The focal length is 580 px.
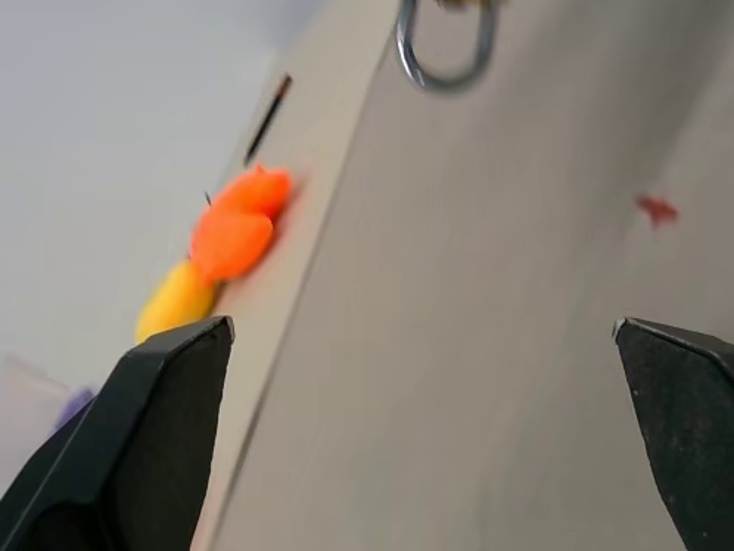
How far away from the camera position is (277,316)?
36.3cm

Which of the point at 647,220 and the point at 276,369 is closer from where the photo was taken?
the point at 647,220

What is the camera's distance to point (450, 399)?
179mm

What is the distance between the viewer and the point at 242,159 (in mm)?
739

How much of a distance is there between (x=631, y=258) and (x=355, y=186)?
23.0 centimetres

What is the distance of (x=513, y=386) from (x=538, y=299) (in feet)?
0.089

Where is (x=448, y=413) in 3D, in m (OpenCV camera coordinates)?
(0.025, 0.042, 0.177)

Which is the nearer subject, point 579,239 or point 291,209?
point 579,239

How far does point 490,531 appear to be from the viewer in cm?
14.0

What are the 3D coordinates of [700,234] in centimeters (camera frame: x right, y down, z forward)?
(7.9, -1.0, 13.7)

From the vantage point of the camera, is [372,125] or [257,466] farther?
[372,125]

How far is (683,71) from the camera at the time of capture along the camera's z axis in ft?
0.558

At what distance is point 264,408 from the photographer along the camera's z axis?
310mm

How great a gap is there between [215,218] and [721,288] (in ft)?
1.213

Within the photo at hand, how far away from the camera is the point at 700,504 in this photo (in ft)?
0.248

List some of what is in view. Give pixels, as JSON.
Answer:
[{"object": "silvery shackle", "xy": [447, 44]}]

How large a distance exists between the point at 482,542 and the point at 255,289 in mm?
319

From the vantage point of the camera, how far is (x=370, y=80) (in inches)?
17.71
